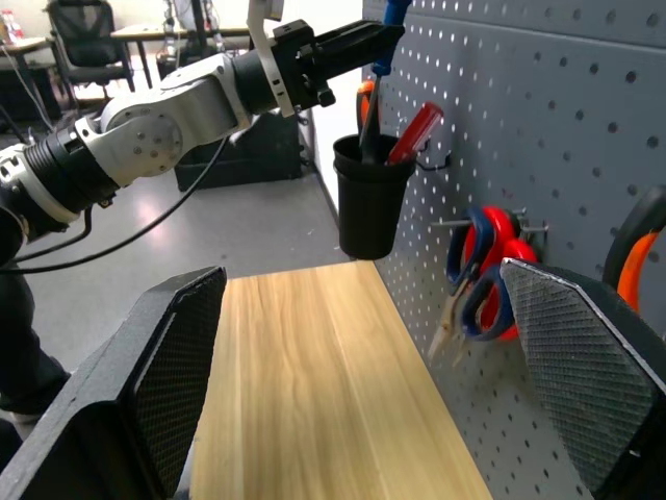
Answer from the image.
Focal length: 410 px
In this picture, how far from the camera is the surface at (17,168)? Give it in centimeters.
That's 30.3 cm.
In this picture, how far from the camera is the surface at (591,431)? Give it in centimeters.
That's 7.2 cm.
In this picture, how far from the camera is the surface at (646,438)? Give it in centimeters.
That's 6.1 cm.
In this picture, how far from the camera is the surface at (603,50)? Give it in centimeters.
That's 20.7 cm.
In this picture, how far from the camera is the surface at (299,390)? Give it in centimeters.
That's 50.0 cm.
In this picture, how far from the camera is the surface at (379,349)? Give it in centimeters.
That's 55.2 cm.
